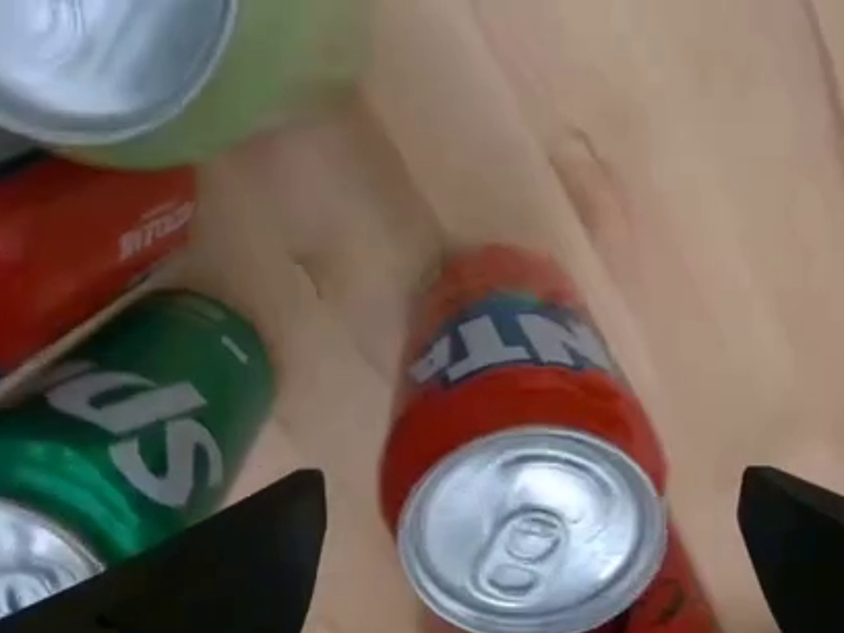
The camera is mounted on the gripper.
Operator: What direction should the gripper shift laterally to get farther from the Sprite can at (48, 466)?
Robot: right
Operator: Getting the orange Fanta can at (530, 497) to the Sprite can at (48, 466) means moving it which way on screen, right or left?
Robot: left
